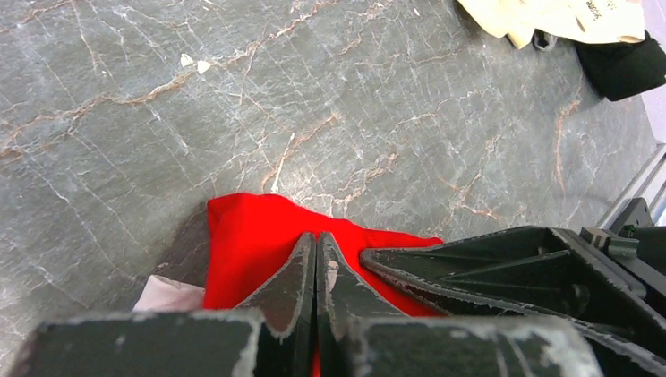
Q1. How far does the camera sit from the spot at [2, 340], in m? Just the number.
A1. 0.108

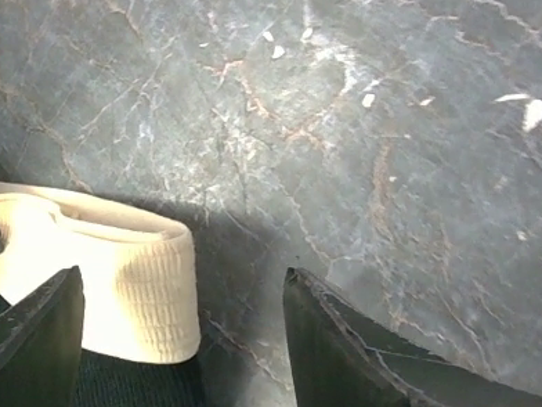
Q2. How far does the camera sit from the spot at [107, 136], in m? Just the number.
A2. 0.207

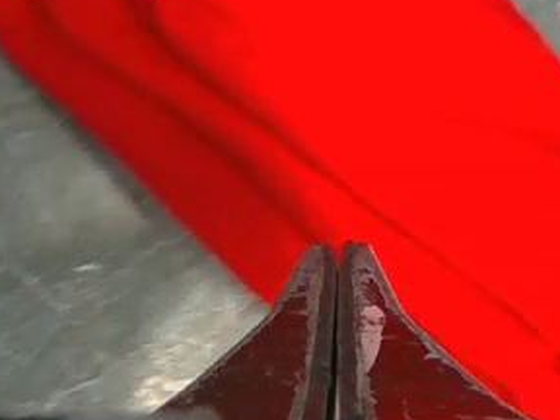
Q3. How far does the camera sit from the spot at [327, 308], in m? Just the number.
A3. 0.111

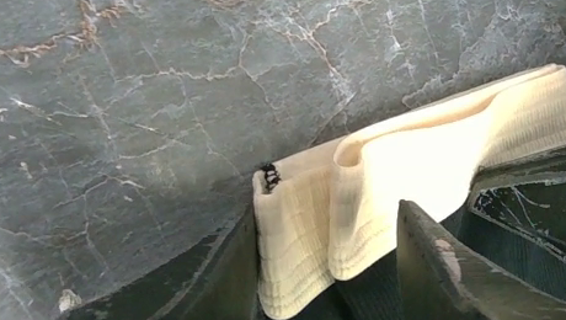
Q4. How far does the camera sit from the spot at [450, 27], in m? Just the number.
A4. 0.188

